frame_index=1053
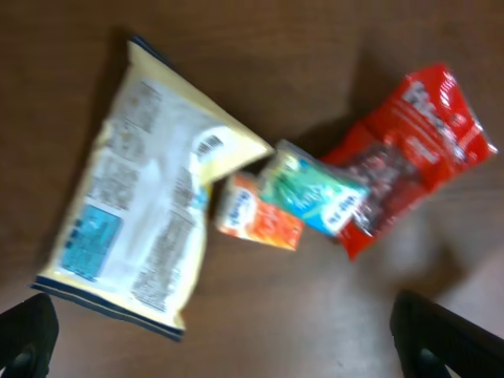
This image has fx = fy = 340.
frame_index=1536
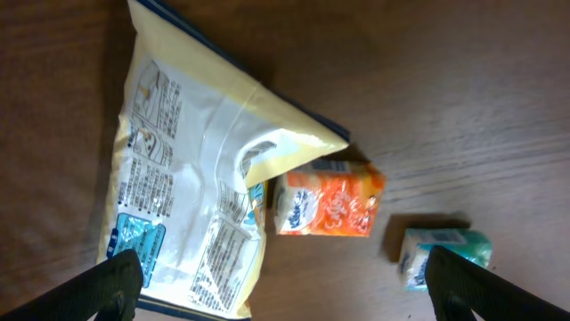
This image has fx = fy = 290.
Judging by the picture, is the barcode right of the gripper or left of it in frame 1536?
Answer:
left
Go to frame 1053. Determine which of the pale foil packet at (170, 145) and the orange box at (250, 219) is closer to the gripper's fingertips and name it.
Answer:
pale foil packet
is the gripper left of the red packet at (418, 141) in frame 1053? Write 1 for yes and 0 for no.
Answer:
1
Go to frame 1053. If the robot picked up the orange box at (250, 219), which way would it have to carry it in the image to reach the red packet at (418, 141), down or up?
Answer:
up
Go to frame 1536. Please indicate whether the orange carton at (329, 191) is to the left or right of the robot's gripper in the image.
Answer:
right
